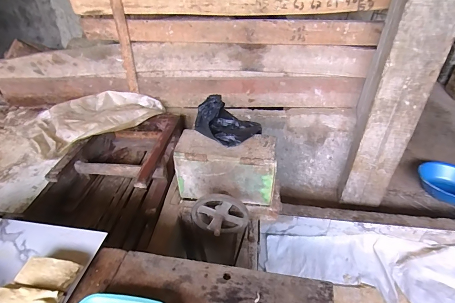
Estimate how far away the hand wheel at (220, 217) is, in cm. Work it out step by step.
Edges: (191, 215), (249, 215)
Physical span ≈ 19.9 cm
Span in pixels = 249 - 191 = 58 px
Focal length ≈ 300 px
Distance from the camera = focal length · physical span / span in pixels = 300 · 19.9 / 58 = 102.9 cm
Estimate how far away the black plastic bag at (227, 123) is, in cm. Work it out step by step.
Edges: (208, 96), (260, 134)
Physical span ≈ 23.4 cm
Span in pixels = √((260 - 208)² + (134 - 96)²) = 64 px
Distance from the camera = focal length · physical span / span in pixels = 300 · 23.4 / 64 = 109.7 cm
